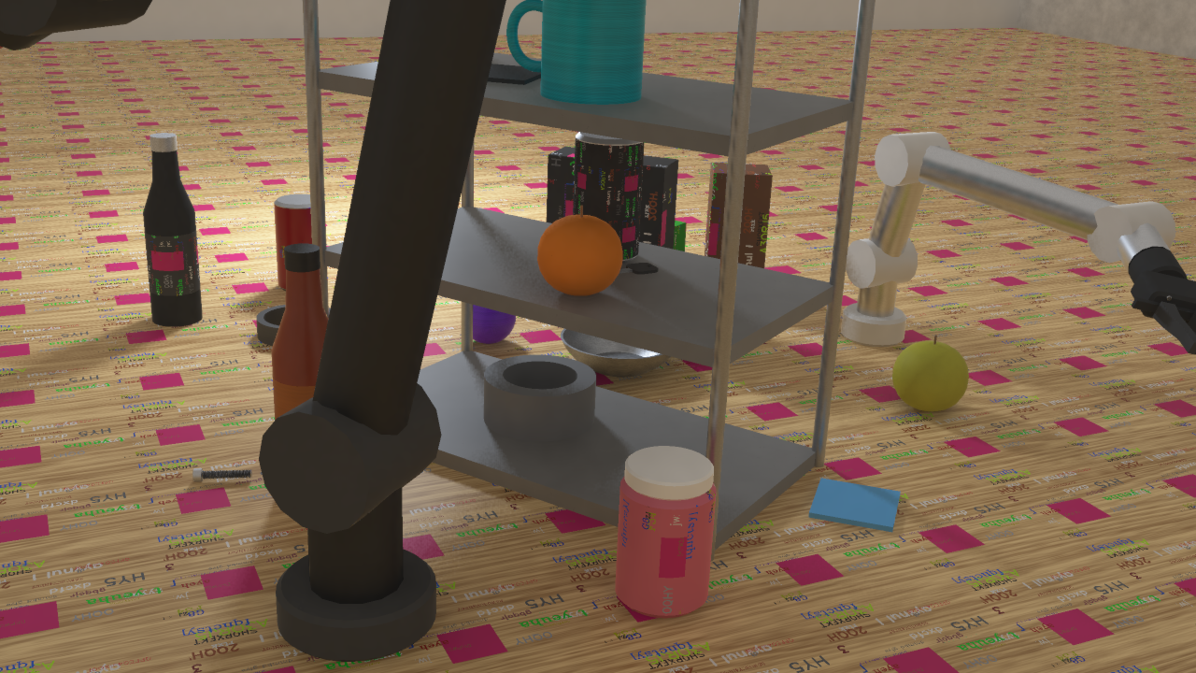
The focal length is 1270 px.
point (952, 97) depth: 12 feet
lens-to-bolt near (220, 474) distance: 4 feet
the tile near (855, 505) or the jar near (665, 531) in front: the jar
depth at point (171, 56): 12 feet
